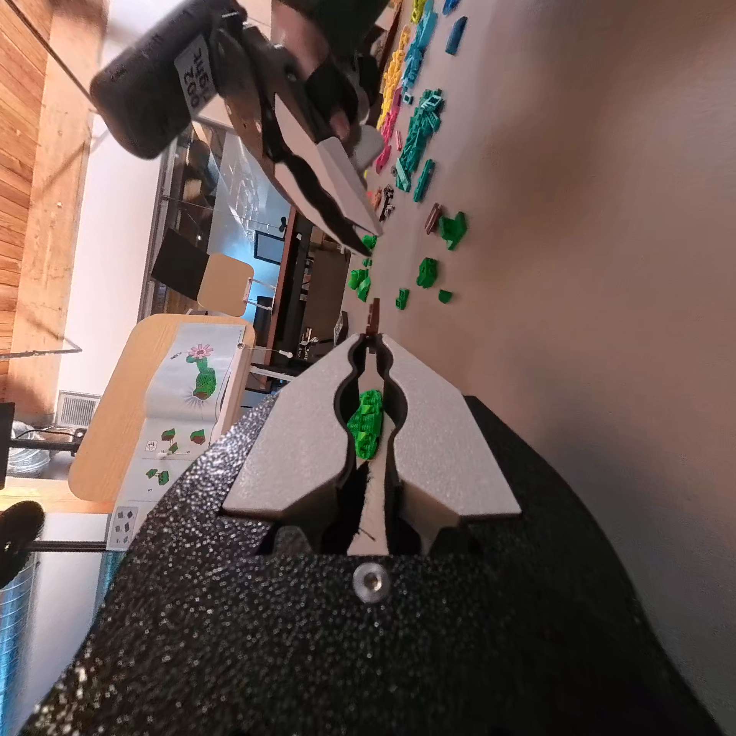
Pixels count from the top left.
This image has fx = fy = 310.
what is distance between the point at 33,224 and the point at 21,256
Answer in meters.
Roughly 0.341 m
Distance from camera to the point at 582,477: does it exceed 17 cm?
No
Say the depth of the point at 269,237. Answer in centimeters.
Roughly 247.2 cm
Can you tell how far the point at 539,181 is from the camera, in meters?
Roughly 0.128 m
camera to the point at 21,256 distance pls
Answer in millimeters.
Roughly 3096 mm
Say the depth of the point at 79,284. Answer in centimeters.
Roughly 331.6 cm
